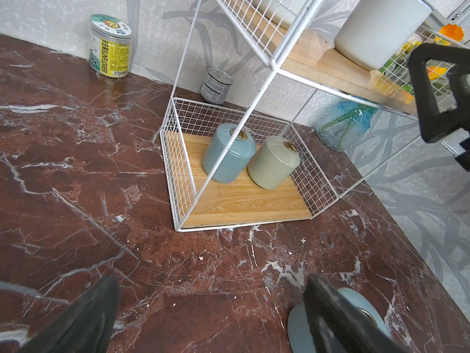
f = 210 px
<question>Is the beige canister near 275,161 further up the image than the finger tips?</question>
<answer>yes</answer>
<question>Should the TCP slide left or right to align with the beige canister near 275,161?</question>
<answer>right</answer>
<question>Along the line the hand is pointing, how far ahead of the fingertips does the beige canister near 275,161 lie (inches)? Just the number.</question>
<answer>11</answer>
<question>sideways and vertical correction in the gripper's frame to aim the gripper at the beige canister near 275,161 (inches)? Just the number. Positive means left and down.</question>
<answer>(-5, 3)</answer>
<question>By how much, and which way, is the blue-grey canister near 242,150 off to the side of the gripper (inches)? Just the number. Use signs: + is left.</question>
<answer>-2</answer>
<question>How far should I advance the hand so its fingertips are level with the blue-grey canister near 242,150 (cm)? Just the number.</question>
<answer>25</answer>
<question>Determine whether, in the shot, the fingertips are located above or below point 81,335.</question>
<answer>above</answer>
